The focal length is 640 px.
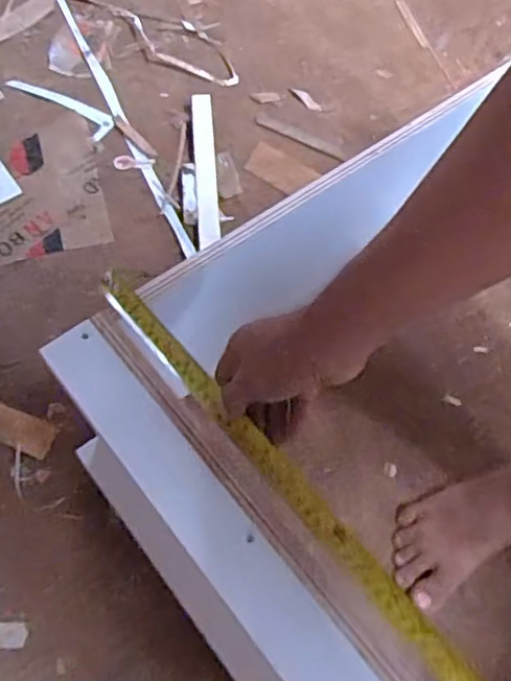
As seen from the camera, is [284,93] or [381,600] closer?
[381,600]

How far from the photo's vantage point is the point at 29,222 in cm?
97.9

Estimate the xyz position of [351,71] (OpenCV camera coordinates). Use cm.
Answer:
(18.8, -52.8, 123.1)

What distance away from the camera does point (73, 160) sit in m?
1.055

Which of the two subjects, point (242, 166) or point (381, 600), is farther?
point (242, 166)

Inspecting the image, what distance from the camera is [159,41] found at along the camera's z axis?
121.8 centimetres

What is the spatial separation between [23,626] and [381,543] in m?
0.430

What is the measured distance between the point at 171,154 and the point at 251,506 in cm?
73.3

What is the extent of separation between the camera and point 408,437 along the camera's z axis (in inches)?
35.54

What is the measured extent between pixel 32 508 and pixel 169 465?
346 millimetres

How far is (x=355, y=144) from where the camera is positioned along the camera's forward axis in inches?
44.71

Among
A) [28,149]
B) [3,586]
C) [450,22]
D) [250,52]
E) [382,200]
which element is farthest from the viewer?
[450,22]

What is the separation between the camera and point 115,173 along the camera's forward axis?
105.1 centimetres

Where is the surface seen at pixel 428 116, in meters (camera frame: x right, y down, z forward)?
(0.206, -0.267, 0.757)

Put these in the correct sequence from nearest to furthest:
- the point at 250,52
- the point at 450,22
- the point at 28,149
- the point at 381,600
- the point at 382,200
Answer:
the point at 381,600 → the point at 382,200 → the point at 28,149 → the point at 250,52 → the point at 450,22

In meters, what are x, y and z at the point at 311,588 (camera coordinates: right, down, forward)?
(0.040, 0.181, 0.501)

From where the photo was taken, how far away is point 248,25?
4.141 feet

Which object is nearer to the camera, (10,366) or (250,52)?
(10,366)

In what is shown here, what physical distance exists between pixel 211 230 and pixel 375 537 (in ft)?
1.615

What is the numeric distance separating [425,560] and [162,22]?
107.9cm

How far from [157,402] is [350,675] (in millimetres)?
243

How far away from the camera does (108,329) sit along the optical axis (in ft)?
1.888

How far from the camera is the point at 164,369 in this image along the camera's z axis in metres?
0.551
